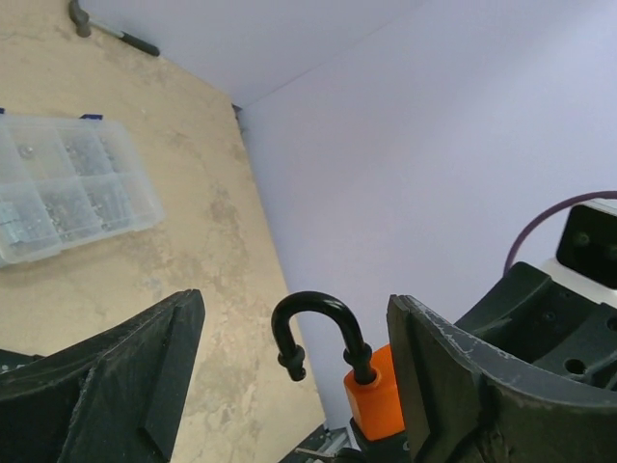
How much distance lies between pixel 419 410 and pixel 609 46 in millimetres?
805

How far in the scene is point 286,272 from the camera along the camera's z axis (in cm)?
89.1

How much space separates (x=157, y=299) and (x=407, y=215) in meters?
0.477

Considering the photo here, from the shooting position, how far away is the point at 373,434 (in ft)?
0.509

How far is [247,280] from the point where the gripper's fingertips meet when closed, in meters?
0.582

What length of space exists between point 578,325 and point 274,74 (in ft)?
2.666

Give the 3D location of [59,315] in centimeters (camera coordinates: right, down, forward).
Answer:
(-24.2, 8.2, 40.3)

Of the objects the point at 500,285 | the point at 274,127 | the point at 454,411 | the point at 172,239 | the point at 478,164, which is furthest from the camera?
the point at 274,127

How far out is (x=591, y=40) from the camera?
2.219 ft

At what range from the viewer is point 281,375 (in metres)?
0.703

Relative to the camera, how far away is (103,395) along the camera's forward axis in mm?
79

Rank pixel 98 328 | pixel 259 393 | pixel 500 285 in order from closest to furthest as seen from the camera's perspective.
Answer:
pixel 500 285 → pixel 98 328 → pixel 259 393

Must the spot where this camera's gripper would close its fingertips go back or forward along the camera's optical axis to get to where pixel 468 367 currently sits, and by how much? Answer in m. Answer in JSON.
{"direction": "back", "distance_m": 0.068}

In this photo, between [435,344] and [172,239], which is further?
[172,239]

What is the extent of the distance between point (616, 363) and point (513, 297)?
0.175 feet

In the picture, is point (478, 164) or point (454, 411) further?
point (478, 164)

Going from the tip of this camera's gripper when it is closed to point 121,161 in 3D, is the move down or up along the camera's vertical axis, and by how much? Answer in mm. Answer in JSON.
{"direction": "up", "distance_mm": 109}

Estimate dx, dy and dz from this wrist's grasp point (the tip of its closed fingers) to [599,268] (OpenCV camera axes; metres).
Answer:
(0.170, -0.005, 0.081)

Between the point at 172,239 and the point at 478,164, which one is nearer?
the point at 172,239

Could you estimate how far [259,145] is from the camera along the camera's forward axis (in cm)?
95.6

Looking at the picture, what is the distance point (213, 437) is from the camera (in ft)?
1.701

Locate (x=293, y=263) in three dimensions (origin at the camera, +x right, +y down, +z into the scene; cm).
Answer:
(-3.2, 6.9, 88.6)

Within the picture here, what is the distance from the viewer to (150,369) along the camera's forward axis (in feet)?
0.335

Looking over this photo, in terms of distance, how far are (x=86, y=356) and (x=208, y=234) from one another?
0.595 m

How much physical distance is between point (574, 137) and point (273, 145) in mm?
585

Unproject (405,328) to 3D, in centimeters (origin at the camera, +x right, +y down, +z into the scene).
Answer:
(2.9, 2.9, 12.2)

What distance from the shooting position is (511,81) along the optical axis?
0.727m
